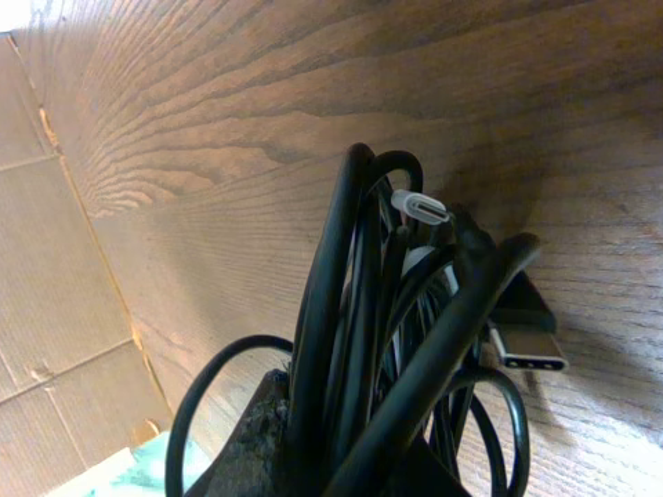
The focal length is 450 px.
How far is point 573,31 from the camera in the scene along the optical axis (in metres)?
0.096

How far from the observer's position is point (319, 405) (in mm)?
80

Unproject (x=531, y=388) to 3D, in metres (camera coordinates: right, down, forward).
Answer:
(0.063, 0.044, 0.142)

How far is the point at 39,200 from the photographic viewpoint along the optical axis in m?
0.773

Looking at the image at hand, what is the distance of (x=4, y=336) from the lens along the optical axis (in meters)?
0.750

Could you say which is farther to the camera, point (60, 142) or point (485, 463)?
point (60, 142)

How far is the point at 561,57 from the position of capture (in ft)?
0.327

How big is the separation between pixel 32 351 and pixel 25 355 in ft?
0.040

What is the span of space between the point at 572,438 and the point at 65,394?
90.5 centimetres

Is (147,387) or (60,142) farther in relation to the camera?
(147,387)

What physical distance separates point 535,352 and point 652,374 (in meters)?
0.044

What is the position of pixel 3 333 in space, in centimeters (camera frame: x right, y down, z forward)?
(-56.9, 14.7, 75.0)

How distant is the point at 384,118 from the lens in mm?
147

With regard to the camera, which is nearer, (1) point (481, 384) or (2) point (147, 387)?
(1) point (481, 384)

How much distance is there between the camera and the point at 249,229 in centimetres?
26.4

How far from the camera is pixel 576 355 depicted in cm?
12.5

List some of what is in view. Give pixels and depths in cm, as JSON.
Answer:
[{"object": "rounded silver plug", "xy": [423, 211], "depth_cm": 11.6}]

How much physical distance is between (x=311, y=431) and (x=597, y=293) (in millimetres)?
81
